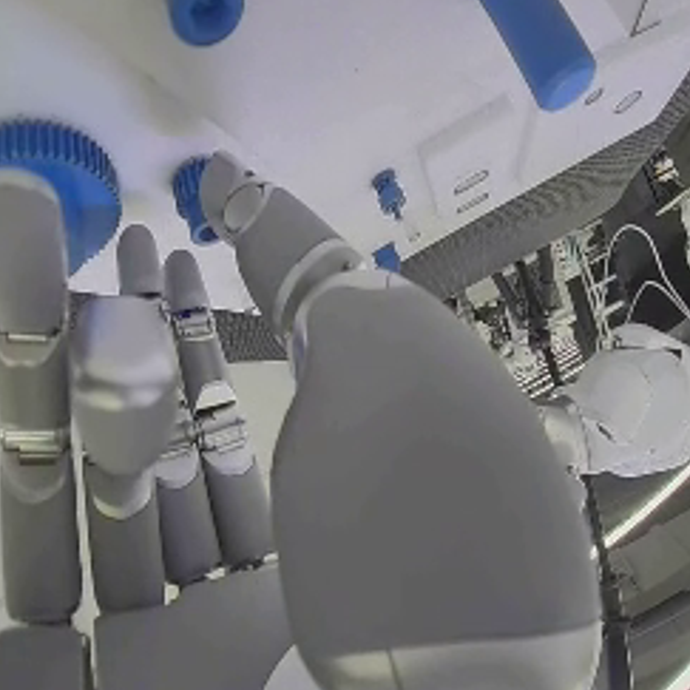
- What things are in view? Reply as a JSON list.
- ["robot hand", "large blue gear", "small blue gear", "blue cylinder", "white panel", "white cables"]
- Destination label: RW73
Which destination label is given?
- RW73
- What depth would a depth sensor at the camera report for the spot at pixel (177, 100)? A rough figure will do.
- The camera is separated from the spot at pixel (177, 100) by 97 millimeters.
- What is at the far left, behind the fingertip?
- A large blue gear
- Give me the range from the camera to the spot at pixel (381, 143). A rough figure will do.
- The picture puts the spot at pixel (381, 143) at a depth of 167 millimeters.
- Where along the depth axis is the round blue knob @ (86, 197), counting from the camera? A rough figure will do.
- From the viewpoint of this photo, the round blue knob @ (86, 197) is 98 millimeters away.
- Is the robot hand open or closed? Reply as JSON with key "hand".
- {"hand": "open"}
